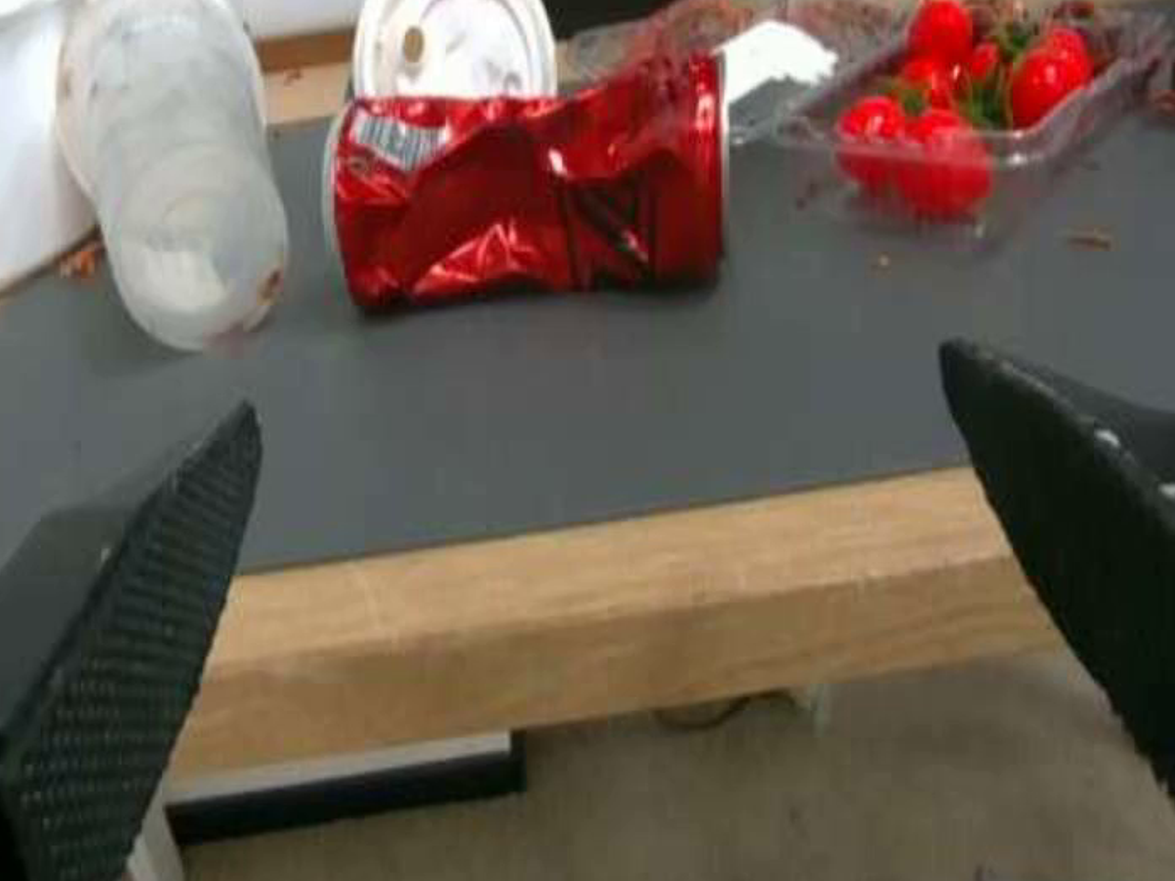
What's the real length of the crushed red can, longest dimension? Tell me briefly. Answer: Probably 13 centimetres.
